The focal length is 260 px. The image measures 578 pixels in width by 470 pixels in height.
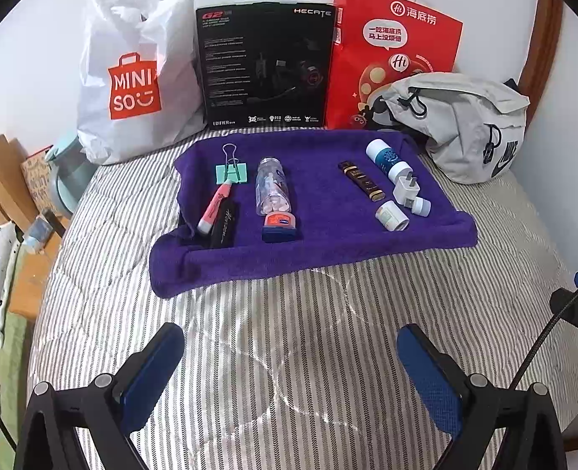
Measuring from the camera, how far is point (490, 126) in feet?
0.947

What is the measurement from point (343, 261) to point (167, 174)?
0.974 ft

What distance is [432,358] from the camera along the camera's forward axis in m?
0.074

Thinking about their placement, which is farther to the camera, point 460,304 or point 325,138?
point 325,138

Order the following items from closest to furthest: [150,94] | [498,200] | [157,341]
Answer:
[157,341], [150,94], [498,200]

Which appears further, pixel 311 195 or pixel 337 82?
pixel 337 82

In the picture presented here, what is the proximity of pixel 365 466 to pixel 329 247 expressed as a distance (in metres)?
0.210

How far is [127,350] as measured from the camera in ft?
0.667

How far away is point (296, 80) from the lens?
378 mm

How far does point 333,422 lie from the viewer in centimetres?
17.3

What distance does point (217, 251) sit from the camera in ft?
0.777

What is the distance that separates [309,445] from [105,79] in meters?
0.525

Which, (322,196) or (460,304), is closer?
(460,304)

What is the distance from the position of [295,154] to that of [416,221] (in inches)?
7.92

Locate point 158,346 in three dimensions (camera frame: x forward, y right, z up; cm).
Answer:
(8.1, -4.9, -4.1)

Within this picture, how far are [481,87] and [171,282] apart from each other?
482 mm

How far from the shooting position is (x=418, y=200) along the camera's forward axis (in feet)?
0.997

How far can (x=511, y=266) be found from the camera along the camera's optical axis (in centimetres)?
27.4

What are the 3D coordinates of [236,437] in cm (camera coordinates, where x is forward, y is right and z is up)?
(16.3, -4.4, -16.7)

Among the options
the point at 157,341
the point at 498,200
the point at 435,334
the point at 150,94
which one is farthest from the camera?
the point at 498,200

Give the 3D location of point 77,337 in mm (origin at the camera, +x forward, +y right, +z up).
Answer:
(202, -243, -112)

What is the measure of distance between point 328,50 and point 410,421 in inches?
19.50

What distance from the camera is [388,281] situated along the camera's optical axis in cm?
26.2
